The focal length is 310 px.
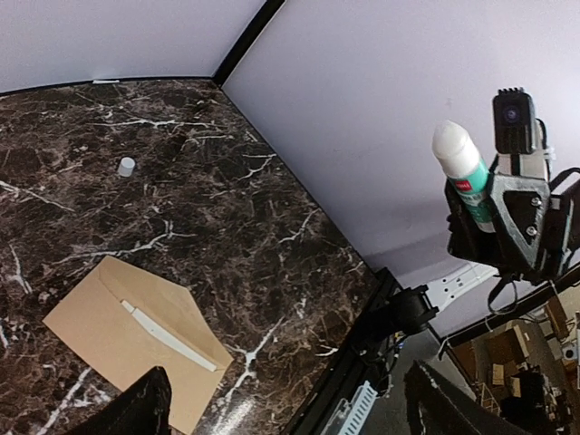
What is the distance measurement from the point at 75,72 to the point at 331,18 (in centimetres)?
60.0

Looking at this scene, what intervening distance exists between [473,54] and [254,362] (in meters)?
0.728

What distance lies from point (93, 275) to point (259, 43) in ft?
2.417

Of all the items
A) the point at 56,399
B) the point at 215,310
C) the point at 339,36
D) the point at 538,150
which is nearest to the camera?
the point at 538,150

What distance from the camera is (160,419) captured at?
0.267ft

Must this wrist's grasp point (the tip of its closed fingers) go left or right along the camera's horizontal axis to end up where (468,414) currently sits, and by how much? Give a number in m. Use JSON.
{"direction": "right", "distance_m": 0.043}

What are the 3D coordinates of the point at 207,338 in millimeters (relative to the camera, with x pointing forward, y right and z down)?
(369, -94, 152)

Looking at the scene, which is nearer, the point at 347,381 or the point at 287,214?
the point at 347,381

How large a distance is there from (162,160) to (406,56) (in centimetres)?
56.5

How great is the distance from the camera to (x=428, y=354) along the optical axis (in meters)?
0.686

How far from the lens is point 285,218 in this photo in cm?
65.0

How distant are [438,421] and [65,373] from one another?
357 mm

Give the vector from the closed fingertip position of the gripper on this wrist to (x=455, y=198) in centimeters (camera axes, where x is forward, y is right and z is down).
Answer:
(7.4, 10.1, -6.6)

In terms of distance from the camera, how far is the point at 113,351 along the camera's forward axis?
1.000ft

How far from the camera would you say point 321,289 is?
59.5cm

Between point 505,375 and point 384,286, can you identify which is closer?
point 384,286

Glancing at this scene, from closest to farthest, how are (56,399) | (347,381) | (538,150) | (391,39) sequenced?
(538,150) → (56,399) → (347,381) → (391,39)

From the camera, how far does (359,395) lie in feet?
1.597

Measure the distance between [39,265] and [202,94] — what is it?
0.576 metres

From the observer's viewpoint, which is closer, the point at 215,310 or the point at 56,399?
the point at 56,399

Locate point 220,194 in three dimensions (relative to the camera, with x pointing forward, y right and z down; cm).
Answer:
(57.1, -11.5, -4.5)

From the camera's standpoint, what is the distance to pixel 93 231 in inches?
14.74

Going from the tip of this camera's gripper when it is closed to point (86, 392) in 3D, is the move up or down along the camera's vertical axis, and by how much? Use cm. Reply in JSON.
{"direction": "down", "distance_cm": 13.8}

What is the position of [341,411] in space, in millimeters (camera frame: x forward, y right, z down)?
(444, 98, 321)

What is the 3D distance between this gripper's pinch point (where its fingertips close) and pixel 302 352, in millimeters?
422

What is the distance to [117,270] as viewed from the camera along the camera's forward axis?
35.8cm

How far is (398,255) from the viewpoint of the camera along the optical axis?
30.20 inches
